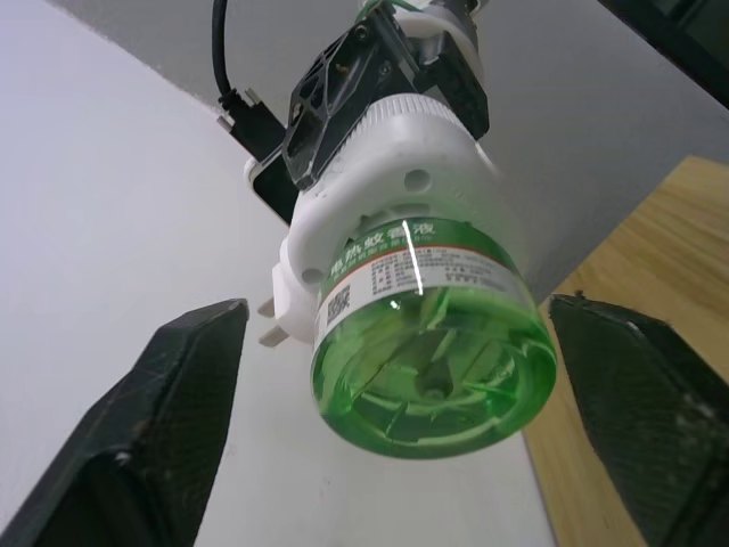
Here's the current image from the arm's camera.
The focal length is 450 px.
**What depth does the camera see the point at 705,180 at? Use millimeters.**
Around 414 mm.

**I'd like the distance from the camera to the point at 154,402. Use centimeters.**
Its depth is about 6.1 cm.

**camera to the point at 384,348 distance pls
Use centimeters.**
Somewhere near 8.1 cm.

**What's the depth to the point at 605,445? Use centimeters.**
The depth is 8.0 cm.

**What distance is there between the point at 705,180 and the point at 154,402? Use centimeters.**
Around 50.8 cm, point to point.

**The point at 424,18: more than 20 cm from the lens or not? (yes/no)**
No

